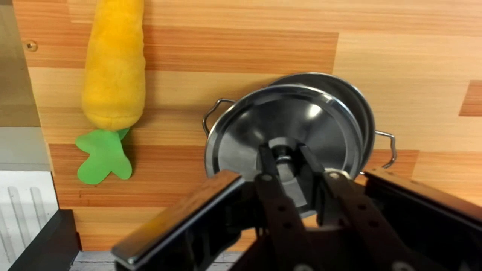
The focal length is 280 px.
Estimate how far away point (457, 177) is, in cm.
26.0
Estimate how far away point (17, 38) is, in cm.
28.0
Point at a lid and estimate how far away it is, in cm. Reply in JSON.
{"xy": [285, 113], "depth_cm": 17.5}
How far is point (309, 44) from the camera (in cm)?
21.2
